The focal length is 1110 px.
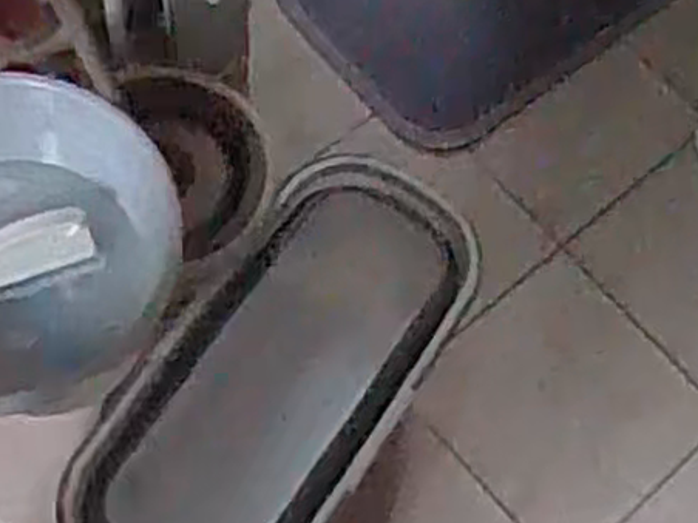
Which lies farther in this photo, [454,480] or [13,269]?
[454,480]

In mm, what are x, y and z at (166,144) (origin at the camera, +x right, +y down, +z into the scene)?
(-205, -131, 1237)

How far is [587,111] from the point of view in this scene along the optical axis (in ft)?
5.173

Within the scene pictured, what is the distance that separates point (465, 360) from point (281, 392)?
12.18 inches

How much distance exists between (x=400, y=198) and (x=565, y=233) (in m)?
0.374

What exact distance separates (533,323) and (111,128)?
63.7cm

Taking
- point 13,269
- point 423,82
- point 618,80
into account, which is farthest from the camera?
point 423,82

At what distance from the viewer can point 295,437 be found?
1275mm

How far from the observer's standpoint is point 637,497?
1.377 metres

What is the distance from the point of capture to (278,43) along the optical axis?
1.803m

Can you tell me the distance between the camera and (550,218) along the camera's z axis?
5.329 feet

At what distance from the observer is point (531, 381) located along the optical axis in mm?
1485

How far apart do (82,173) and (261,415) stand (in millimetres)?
351

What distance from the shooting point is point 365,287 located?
4.383ft

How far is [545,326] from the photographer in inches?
58.89

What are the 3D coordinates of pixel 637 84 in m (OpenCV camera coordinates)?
(0.397, -0.245, 1.539)

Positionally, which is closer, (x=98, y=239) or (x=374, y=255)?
(x=98, y=239)

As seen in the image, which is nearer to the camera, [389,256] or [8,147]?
[8,147]

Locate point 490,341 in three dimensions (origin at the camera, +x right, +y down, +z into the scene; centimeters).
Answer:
(19.1, 10.9, 150.2)

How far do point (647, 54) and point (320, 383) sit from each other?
64.8cm

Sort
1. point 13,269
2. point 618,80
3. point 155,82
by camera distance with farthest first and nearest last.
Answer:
point 618,80
point 155,82
point 13,269

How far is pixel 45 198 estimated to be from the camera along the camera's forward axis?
1186 millimetres

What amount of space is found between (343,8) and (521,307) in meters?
0.588
